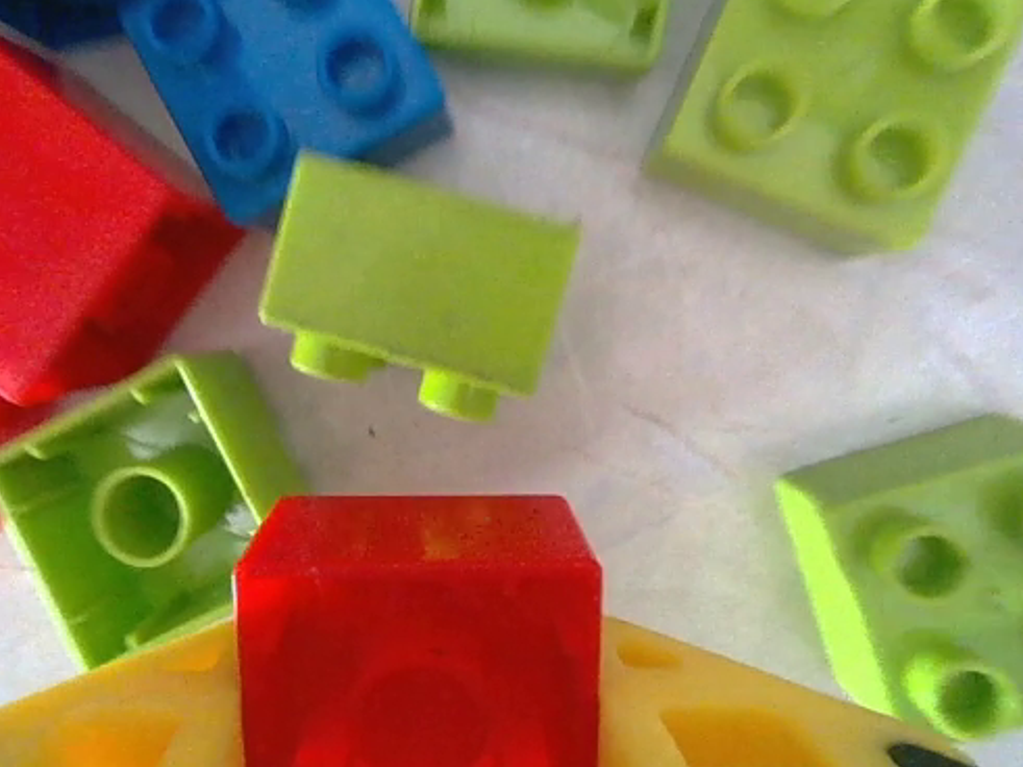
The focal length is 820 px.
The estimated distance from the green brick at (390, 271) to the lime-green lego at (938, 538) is 71 mm.
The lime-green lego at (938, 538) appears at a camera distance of 94 mm.
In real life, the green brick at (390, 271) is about 31 mm long.
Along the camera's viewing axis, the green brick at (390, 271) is 88 mm out.
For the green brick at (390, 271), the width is 19 mm.
